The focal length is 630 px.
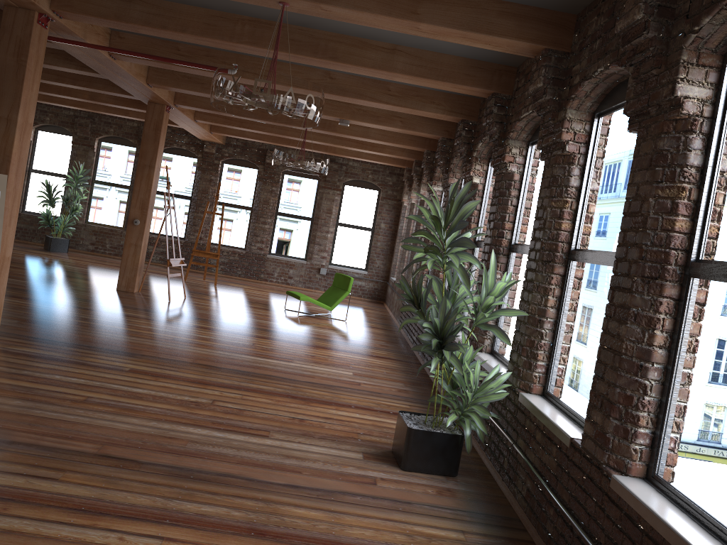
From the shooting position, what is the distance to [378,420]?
18.1ft

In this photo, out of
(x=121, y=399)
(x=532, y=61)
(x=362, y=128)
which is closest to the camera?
(x=121, y=399)

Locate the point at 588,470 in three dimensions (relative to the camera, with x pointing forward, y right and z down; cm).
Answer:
(319, 114, 115)

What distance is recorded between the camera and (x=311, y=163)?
8512 mm

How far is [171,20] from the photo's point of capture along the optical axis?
578 cm

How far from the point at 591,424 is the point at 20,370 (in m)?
4.43

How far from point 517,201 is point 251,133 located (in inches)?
330

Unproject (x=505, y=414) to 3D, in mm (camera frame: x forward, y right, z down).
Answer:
(4663, 1050, 1266)

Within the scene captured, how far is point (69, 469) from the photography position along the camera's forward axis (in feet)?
11.6

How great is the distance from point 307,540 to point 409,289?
1.91 m

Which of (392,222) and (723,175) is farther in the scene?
(392,222)

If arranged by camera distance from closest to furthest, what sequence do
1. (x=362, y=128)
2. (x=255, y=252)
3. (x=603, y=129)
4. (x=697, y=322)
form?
(x=697, y=322), (x=603, y=129), (x=362, y=128), (x=255, y=252)

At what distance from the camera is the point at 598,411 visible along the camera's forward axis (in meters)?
3.20

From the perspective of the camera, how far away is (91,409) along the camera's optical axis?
4.55 m

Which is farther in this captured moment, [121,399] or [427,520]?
[121,399]

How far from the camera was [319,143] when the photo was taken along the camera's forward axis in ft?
39.2

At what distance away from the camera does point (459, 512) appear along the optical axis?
12.7 ft

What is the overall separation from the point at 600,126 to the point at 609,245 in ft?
3.11

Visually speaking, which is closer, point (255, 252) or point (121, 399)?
point (121, 399)

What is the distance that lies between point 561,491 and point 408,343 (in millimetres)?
6435

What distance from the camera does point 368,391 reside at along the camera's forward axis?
6.47 metres

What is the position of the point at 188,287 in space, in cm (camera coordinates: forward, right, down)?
(1205, -335, 84)

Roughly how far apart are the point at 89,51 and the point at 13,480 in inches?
206
